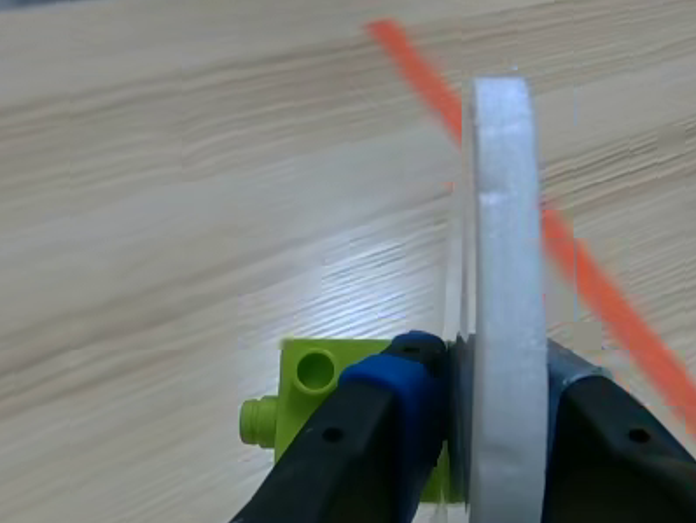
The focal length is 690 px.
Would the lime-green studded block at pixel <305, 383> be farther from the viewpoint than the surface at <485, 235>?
Yes

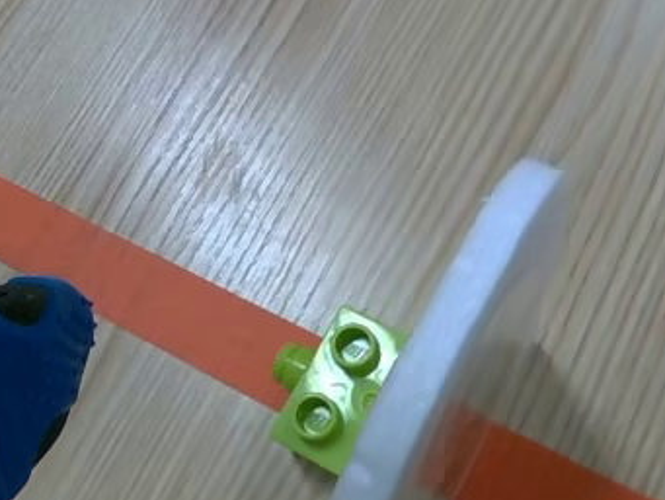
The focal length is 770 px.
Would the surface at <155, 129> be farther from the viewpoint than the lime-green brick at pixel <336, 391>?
Yes

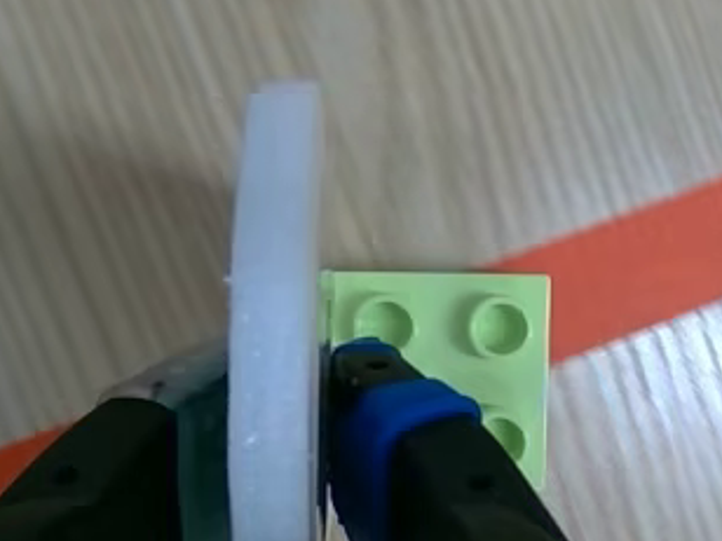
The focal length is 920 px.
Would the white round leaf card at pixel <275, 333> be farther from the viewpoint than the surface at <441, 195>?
No

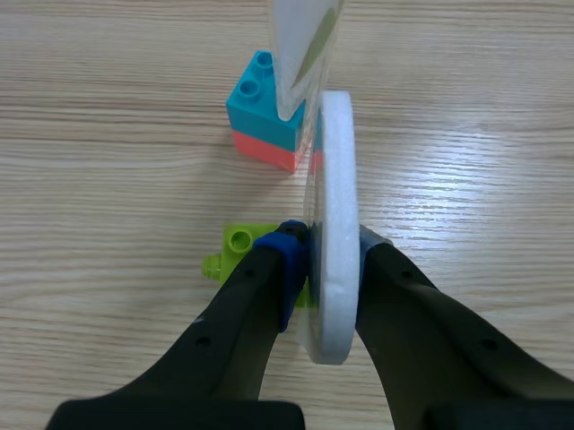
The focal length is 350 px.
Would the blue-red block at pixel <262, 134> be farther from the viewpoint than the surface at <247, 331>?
Yes

